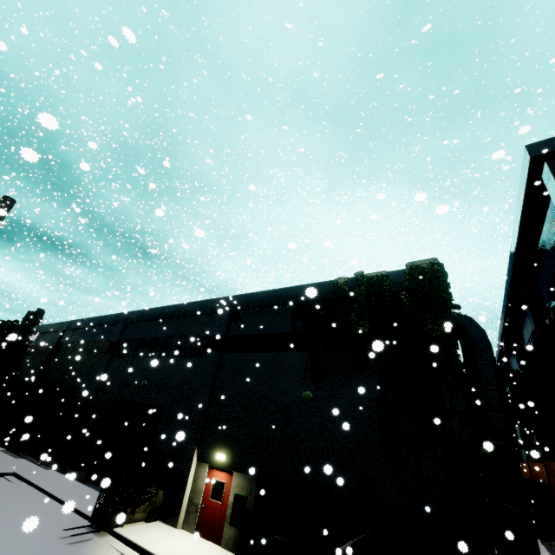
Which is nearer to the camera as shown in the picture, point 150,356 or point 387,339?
point 387,339

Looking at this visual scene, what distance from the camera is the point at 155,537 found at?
34.7 feet

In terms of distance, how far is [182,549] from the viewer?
32.7ft

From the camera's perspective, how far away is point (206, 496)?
11891mm

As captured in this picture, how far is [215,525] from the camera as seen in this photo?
36.5 feet

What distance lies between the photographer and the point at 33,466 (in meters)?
18.7

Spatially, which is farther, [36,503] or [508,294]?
[508,294]

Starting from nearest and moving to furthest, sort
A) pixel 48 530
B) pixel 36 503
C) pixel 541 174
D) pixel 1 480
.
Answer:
pixel 48 530 < pixel 541 174 < pixel 36 503 < pixel 1 480

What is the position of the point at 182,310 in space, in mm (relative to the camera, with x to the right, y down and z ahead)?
(-6421, 2258, 18766)

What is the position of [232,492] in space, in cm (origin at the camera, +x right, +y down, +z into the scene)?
(-182, 880, 1134)

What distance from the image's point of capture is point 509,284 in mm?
18844

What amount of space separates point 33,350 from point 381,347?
3710cm

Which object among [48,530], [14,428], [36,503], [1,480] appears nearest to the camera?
[48,530]

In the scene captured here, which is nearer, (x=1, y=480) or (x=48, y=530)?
(x=48, y=530)

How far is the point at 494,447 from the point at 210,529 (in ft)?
35.9

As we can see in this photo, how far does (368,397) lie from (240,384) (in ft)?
20.5

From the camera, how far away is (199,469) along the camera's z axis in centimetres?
1262

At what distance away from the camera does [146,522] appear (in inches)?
463

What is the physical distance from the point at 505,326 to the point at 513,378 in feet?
35.3

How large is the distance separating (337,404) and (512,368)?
1224 inches

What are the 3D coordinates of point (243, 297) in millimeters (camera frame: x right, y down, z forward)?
(-2006, 1193, 16250)

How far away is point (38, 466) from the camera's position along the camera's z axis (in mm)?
18875

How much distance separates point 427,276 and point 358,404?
568 cm
